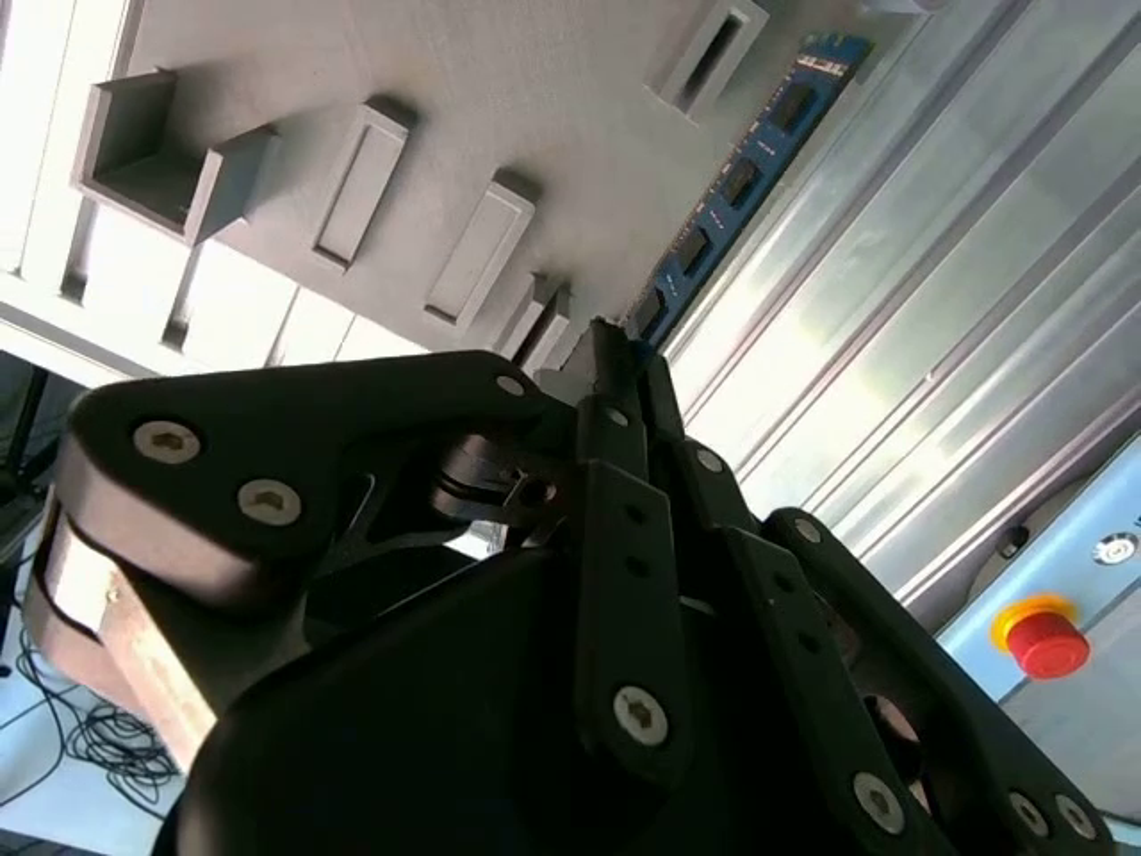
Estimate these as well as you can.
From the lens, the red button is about two hundred ninety-seven millimetres away.
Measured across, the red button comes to twenty-six millimetres.
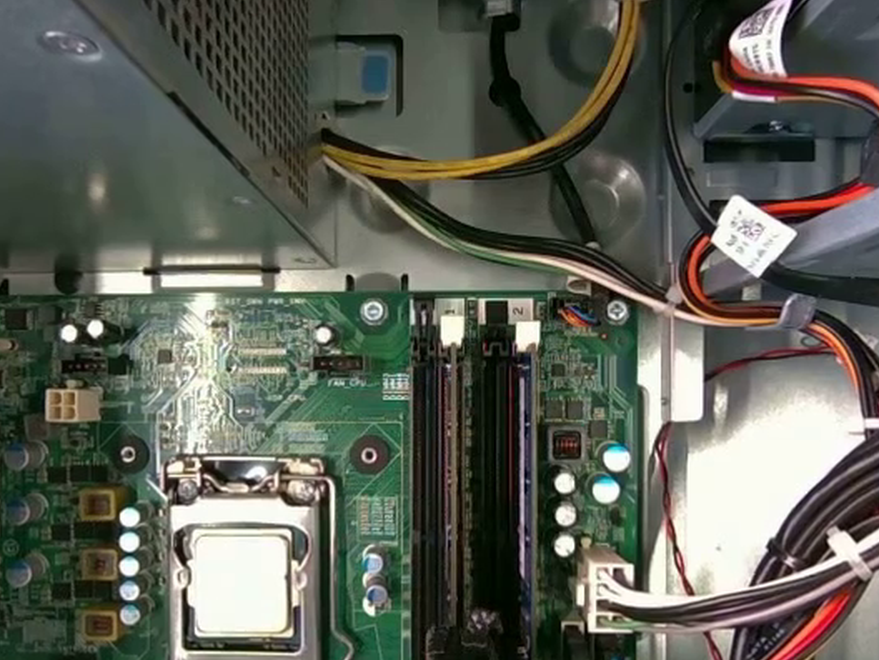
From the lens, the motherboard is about one hundred ninety-seven millimetres away.
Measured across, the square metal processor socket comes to thirty millimetres.
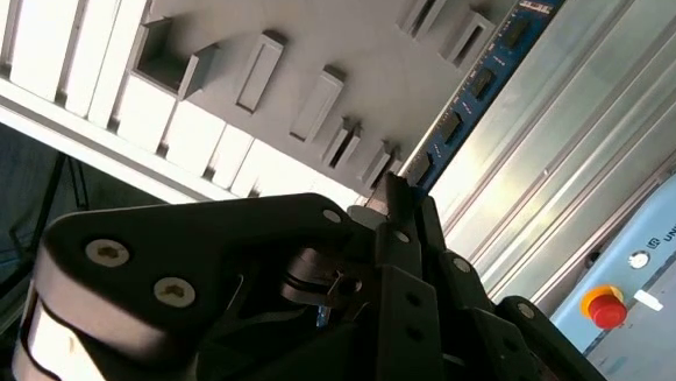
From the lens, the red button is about three hundred eighty-two millimetres away.
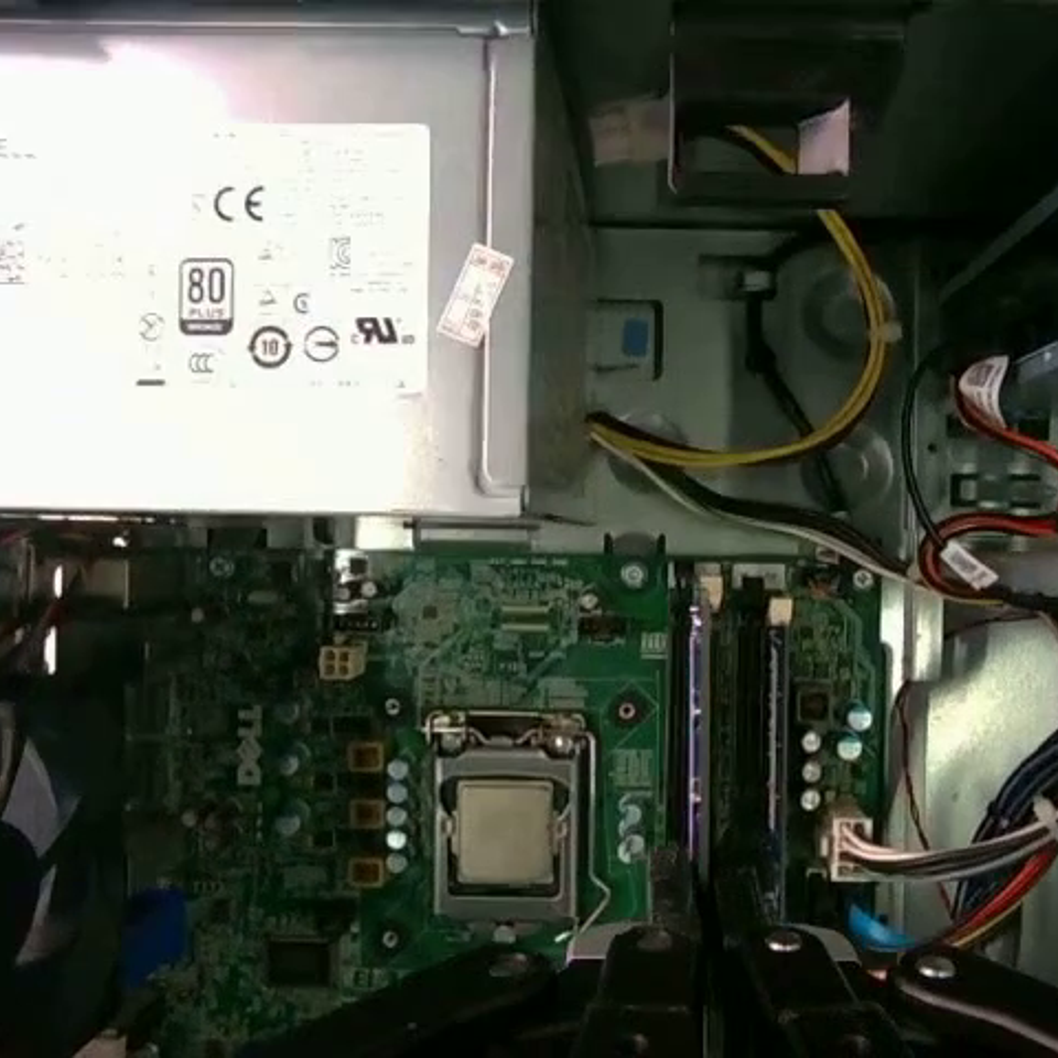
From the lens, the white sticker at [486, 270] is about one hundred thirty-six millimetres away.
